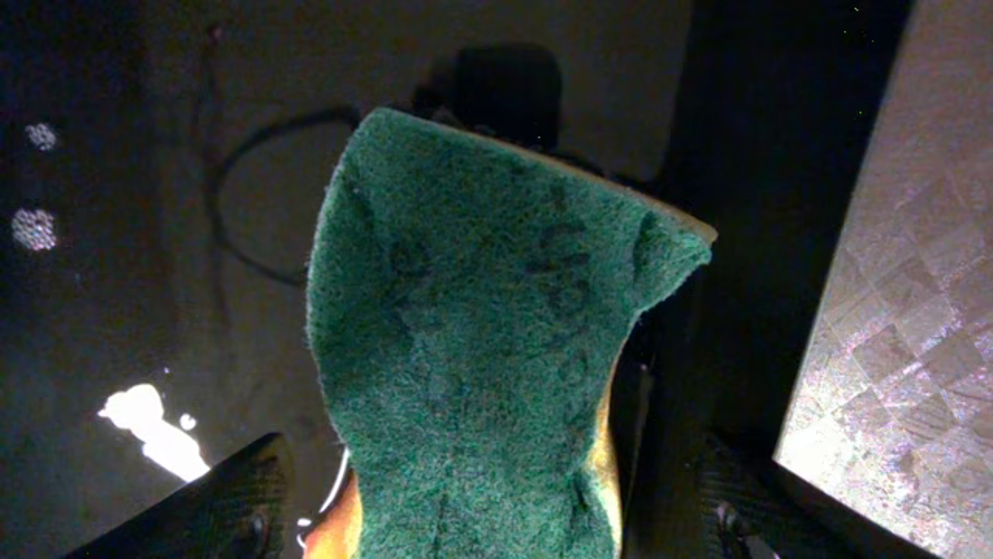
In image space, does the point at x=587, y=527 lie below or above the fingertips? Below.
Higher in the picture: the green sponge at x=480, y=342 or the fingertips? The green sponge at x=480, y=342.
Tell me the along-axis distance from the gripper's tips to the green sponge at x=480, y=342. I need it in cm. 0.9 centimetres.
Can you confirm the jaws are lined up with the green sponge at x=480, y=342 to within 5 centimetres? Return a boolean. True
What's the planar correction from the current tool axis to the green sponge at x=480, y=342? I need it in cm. 0.3 centimetres to the left and 2.0 centimetres up.
